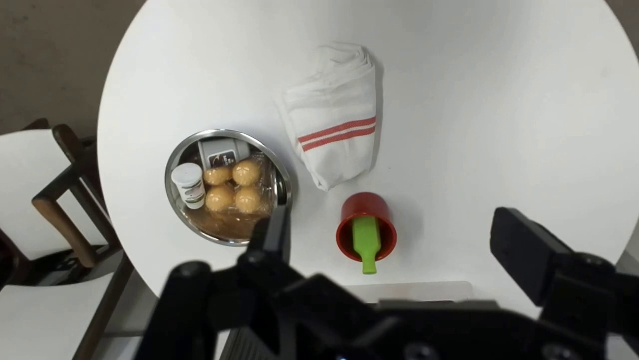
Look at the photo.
[request] Would the white towel go between two walls 2.7 inches apart?
[reply] nope
[request] Not the length, the width: how wide is the green utensil?
[reply] Side to side, the width of the green utensil is about 1.6 inches.
[request] Estimate how far the silver bowl @ (219, 133) lies from the chair @ (30, 185) in the physical scene.
[reply] The distance from the chair to the silver bowl is 40.8 inches.
[request] Please estimate the real-world length of the green utensil, taking its longest visible dimension.
[reply] The maximum extent of the green utensil is roughly 3.4 inches.
